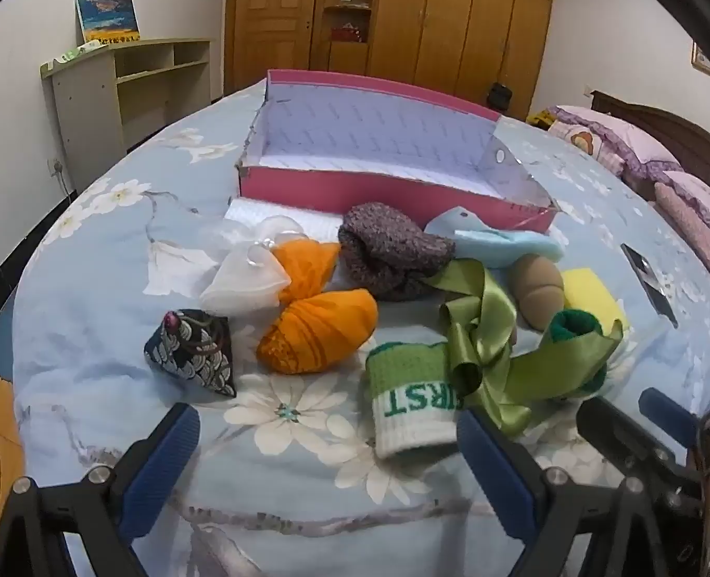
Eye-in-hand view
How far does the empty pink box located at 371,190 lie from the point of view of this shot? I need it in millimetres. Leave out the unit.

217

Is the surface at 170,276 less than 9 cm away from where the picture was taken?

no

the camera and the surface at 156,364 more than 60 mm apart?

yes

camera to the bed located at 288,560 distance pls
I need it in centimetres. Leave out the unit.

8.0

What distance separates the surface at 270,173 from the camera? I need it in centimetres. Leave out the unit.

20.1

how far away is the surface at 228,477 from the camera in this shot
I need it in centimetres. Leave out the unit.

9.8

